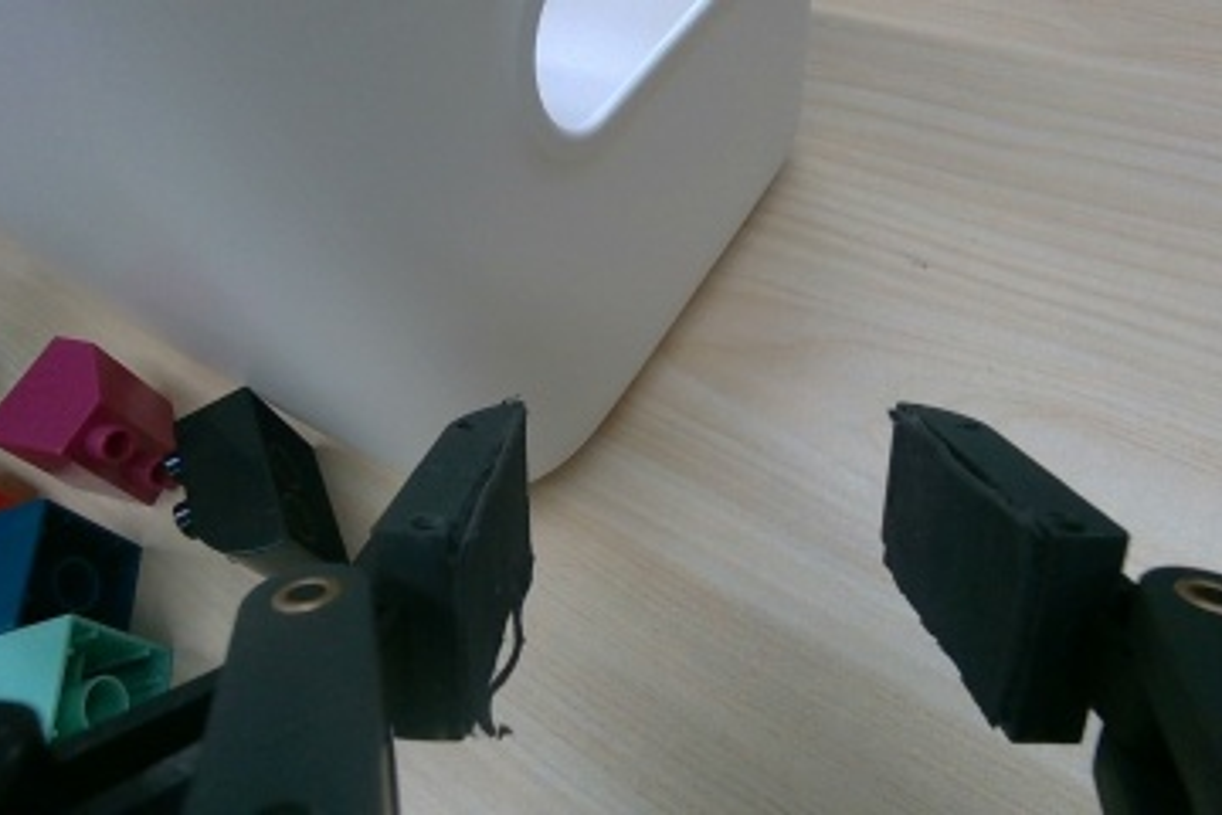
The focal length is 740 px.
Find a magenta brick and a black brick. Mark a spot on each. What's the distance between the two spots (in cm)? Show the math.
Magenta brick: pixel (76, 415), depth ≈ 18.1 cm
Black brick: pixel (246, 477), depth ≈ 16.4 cm
Difference in the image plane ≈ 5.4 cm
Depth difference = 18.1 − 16.4 = 1.7 cm
Total distance = √(difference in the image plane² + depth difference²) = √(5.4² + 1.7²) = 5.7 cm
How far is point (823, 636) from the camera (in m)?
0.159
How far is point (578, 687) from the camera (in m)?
0.161
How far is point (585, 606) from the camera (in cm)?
17.0
